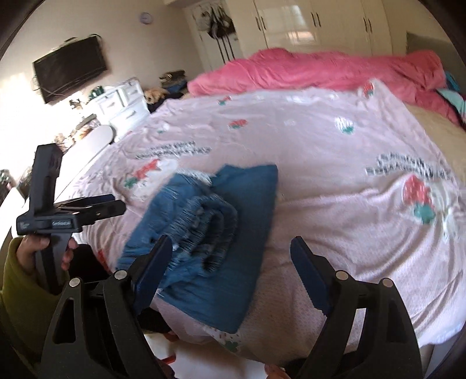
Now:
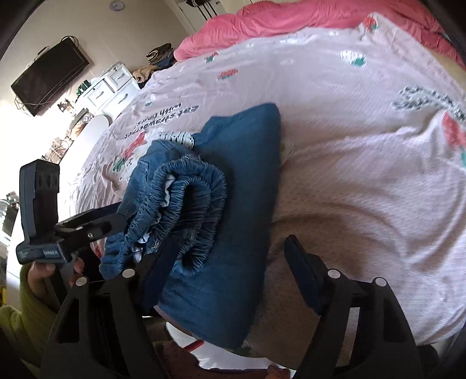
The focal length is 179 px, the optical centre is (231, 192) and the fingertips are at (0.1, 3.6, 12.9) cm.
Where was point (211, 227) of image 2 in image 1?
[225, 245]
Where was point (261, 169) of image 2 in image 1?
[261, 211]
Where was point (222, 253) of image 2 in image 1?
[231, 264]
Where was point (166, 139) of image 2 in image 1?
[186, 174]
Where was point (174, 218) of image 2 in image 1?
[200, 236]
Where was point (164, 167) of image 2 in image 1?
[200, 200]
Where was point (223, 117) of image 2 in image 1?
[235, 167]
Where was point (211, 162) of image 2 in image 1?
[230, 202]
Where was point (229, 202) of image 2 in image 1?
[238, 231]
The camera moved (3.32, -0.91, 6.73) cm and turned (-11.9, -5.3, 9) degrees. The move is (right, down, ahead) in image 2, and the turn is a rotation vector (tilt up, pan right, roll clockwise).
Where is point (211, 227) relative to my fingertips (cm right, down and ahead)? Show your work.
Match in image 1: (225, 245)
Lens distortion: small
Without the rotation = (225, 245) rotated by (11.9, 5.3, -9) degrees = (247, 206)
Shift in x = 247 − 211 = 36 px
Pixels from centre = 247 − 231 = 16 px
Depth = (focal length × move right − pixels from centre × move ahead) / shift = (179 × 3.32 − 16 × 6.73) / 36 = (594.28 − 107.68) / 36 = 486.6 / 36 = 13.5 cm
Right of the camera = (x − centre x) × depth / focal length = (211 − 231) × 13.5 / 179 = -1.5 cm
Down from the camera = (y − centre y) × depth / focal length = (227 − 192) × 13.5 / 179 = 2.6 cm
Offset = (right, down, depth) − fingertips = (-1.5, 2.6, 13.5) − (0.1, 3.6, 12.9) = (-1.6, -1.0, 0.6) cm
Would the fingertips close on that exact spot? maybe
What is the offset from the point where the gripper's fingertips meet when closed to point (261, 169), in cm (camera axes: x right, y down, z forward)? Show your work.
Match in image 1: (261, 211)
Lens distortion: too large to triangulate
Depth by eye ≈ 14.7 cm
Right of the camera = (x − centre x) × depth / focal length = (261 − 231) × 14.7 / 179 = 2.5 cm
Down from the camera = (y − centre y) × depth / focal length = (169 − 192) × 14.7 / 179 = -1.9 cm
Offset = (right, down, depth) − fingertips = (2.5, -1.9, 14.7) − (0.1, 3.6, 12.9) = (2.4, -5.5, 1.8) cm
Would the fingertips close on that exact spot? no
